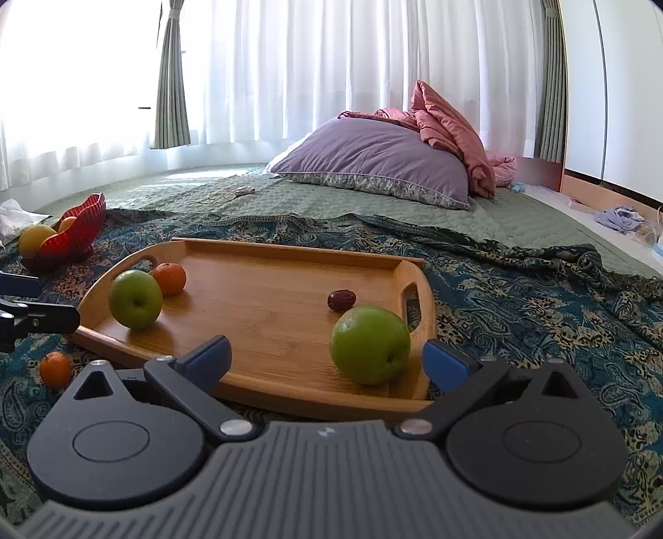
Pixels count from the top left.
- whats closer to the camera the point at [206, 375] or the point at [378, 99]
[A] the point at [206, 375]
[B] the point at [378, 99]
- A
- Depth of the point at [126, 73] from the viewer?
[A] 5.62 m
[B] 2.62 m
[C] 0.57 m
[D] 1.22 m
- D
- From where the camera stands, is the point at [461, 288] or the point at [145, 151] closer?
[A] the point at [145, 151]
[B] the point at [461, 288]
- B
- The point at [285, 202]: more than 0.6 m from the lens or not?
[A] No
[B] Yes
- B
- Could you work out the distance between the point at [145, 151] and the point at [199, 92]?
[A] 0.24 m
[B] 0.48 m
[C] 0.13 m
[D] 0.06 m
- B
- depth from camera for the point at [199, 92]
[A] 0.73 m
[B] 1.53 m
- B
